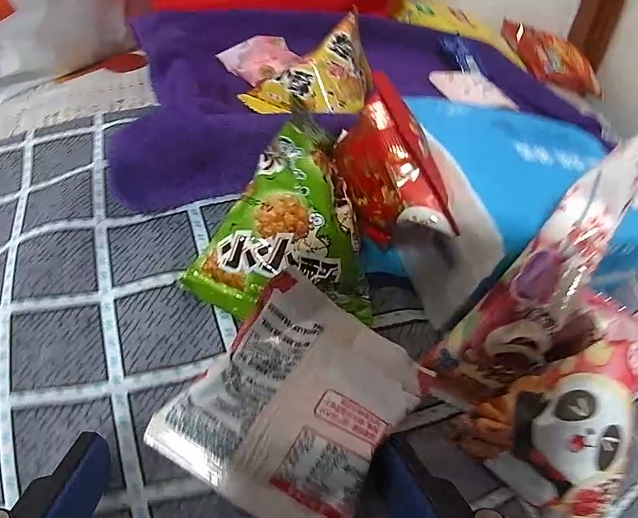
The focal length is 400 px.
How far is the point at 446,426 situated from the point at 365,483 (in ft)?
0.12

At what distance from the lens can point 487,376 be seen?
0.410ft

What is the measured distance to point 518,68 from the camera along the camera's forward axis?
357mm

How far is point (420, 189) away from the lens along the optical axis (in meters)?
0.12

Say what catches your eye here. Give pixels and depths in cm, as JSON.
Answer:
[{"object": "white packet", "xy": [282, 420], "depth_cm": 10.2}]

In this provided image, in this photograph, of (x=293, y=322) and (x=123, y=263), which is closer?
(x=293, y=322)

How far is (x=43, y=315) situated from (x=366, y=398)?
4.79 inches

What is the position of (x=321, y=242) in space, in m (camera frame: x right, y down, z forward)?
(0.001, -0.005, 0.127)

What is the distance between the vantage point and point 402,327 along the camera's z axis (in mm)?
152

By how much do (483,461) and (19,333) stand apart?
0.586 feet

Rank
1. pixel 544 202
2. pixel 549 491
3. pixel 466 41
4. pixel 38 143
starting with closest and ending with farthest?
pixel 549 491 < pixel 544 202 < pixel 38 143 < pixel 466 41

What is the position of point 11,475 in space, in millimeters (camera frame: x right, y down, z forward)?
(-97, 67, 86)

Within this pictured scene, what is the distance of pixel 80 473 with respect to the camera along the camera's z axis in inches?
2.89

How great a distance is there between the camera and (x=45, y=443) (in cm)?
9.7

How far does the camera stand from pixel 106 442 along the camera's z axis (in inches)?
3.71

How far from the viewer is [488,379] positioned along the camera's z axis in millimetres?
125

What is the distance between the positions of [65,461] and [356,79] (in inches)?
8.77

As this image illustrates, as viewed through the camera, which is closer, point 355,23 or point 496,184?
point 496,184
